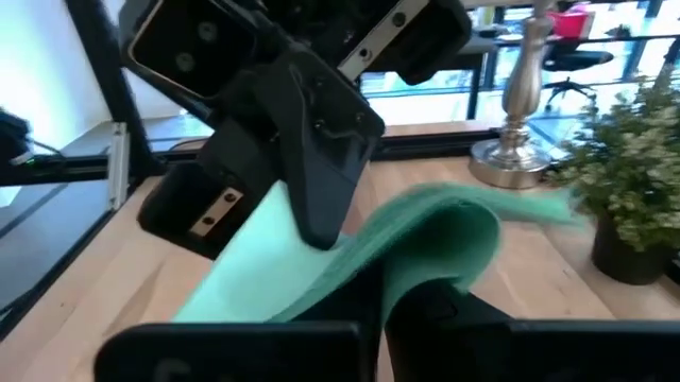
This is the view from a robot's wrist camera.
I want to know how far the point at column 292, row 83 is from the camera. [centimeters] 13.5cm
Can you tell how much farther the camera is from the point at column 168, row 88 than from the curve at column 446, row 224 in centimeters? 5.7cm
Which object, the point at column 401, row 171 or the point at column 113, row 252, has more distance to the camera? The point at column 401, row 171
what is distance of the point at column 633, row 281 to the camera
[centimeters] 37.3cm
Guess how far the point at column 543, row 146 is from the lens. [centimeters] 59.2cm
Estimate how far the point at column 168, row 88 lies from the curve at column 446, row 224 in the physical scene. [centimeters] 13.6cm
